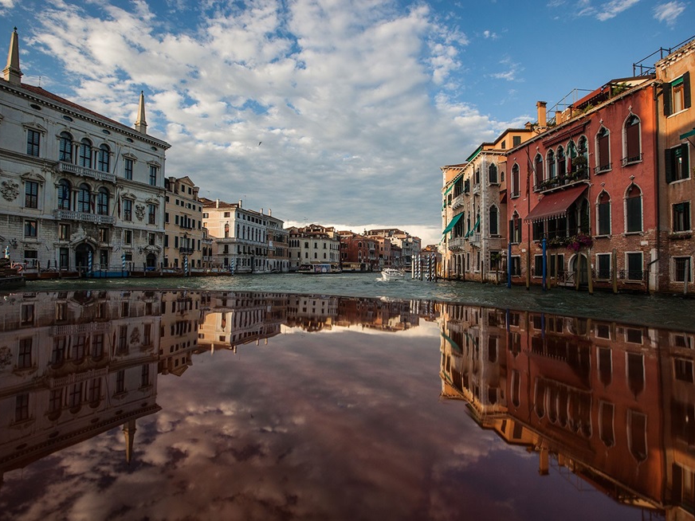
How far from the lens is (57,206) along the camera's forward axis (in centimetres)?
3279

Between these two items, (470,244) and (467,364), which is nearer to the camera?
(467,364)

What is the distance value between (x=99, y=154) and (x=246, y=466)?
4340cm

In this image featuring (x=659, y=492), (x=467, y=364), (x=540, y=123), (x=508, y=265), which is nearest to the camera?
(x=659, y=492)

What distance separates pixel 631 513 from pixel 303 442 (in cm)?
207

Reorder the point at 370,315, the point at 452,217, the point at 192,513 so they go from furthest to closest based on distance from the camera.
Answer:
the point at 452,217 > the point at 370,315 > the point at 192,513

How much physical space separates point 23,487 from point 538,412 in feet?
12.9

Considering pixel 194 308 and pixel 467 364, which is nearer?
pixel 467 364

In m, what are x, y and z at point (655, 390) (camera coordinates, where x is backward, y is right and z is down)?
(-4.13, 3.35, 1.42)

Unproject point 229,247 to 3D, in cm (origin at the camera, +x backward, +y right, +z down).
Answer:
(-6338, -1999, -220)

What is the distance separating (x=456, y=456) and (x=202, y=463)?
1.77m

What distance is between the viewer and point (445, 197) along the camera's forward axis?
144 ft

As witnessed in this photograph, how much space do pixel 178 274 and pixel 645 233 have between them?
41853 millimetres

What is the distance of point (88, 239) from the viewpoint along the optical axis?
34707 mm

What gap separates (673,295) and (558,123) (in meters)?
15.1

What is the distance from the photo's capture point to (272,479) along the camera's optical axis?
233 cm

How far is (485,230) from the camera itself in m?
30.2

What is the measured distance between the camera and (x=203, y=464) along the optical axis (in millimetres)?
2499

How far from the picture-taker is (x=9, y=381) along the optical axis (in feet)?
13.0

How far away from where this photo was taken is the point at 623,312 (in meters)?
11.8

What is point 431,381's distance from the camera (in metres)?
4.52

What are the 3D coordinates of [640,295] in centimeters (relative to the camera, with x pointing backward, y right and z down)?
(-1748, 1346, 163)

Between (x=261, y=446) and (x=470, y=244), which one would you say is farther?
(x=470, y=244)
